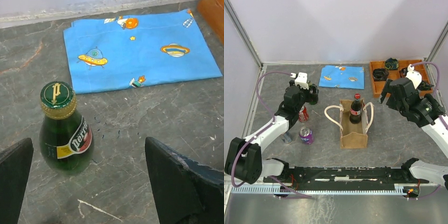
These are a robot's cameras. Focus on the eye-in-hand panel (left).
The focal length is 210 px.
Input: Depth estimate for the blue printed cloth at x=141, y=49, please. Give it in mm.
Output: about 406 millimetres
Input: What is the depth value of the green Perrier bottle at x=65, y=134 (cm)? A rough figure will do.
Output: about 19 centimetres
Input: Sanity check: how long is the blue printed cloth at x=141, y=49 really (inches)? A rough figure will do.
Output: about 11 inches
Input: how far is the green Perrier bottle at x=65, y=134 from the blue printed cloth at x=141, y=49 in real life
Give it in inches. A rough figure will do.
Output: about 11 inches
